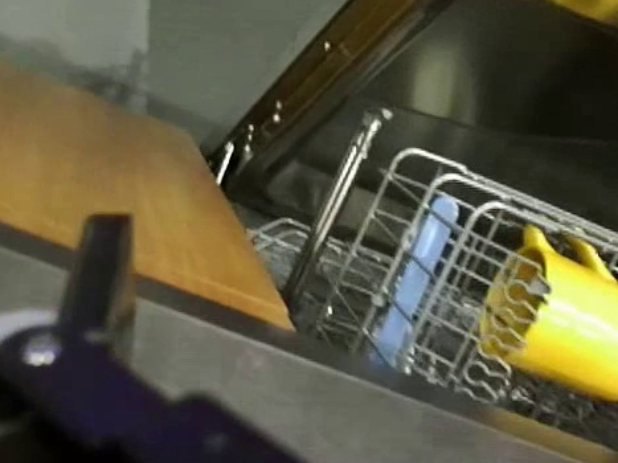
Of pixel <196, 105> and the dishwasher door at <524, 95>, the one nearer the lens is the dishwasher door at <524, 95>.
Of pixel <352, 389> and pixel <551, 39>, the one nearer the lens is pixel <352, 389>.
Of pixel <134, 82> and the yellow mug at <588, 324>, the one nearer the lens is the yellow mug at <588, 324>.
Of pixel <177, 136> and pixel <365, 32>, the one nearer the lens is pixel <365, 32>.
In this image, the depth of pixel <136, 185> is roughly 0.766 meters.
